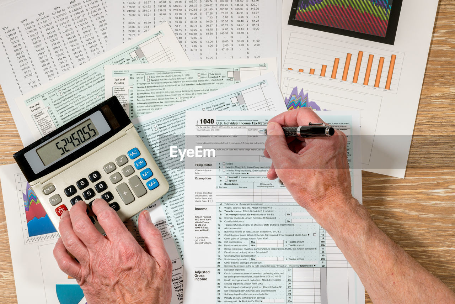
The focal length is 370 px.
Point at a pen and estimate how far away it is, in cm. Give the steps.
Position in the image: (306, 131)
Endpoints: (258, 132), (334, 130)
Span in pixels = sqrt((334 - 258)**2 + (132 - 130)**2) = 76 px
Real span ~ 8.3 cm
Depth = focal length * real span / span in pixels = 370 * 8.3 / 76 = 40.4 cm
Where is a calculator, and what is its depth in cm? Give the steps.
Position in the image: (94, 164)
Endpoints: (17, 163), (158, 167)
Span in pixels = sqrt((158 - 17)**2 + (167 - 163)**2) = 141 px
Real span ~ 17.6 cm
Depth = focal length * real span / span in pixels = 370 * 17.6 / 141 = 46.2 cm
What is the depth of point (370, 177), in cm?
49.0
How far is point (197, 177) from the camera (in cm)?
49.1
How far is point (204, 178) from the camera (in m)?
0.491
